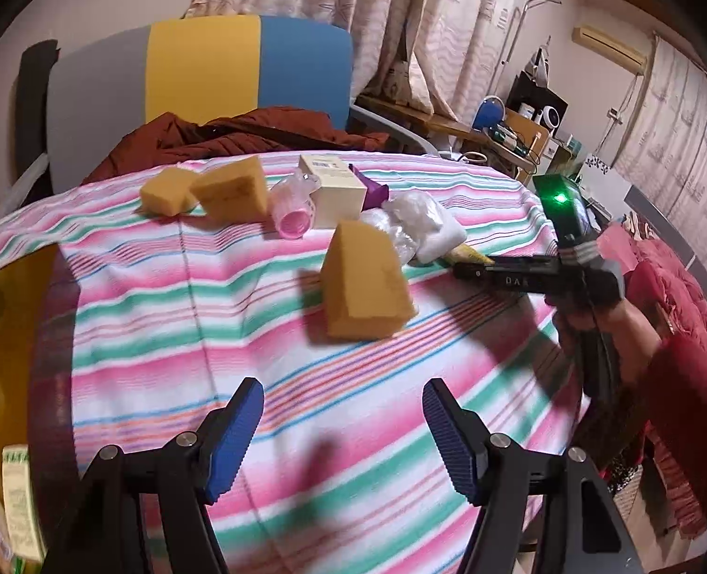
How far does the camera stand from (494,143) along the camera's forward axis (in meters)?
1.513

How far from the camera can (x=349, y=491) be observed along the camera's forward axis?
0.426ft

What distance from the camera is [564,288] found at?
191 mm

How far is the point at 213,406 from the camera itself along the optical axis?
14.6cm

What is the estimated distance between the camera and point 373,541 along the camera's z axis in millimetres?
111

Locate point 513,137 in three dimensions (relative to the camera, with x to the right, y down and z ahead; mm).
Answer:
(1095, -1035, 1553)

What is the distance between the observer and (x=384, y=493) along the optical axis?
132 millimetres

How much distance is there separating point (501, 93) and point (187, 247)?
7.935 feet

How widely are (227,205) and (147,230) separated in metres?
0.094

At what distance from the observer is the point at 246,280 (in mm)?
228

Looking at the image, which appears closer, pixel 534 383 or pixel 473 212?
pixel 534 383

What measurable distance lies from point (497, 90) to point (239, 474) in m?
2.392

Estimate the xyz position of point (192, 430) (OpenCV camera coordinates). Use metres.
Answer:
(-0.092, 0.082, 0.132)

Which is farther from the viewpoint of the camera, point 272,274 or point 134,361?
point 272,274

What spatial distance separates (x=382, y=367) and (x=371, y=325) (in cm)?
3.2

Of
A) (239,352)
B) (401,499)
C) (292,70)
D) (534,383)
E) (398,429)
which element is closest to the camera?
(401,499)

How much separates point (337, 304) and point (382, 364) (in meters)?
0.053

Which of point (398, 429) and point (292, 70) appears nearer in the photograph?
point (398, 429)

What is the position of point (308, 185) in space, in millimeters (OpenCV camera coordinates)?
(-42, -98, 261)

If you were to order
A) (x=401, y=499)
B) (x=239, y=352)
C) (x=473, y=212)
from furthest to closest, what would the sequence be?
1. (x=473, y=212)
2. (x=239, y=352)
3. (x=401, y=499)

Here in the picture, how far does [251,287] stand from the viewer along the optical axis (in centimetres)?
22.3

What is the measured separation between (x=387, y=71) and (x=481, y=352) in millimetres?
1412

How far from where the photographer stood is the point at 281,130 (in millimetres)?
516
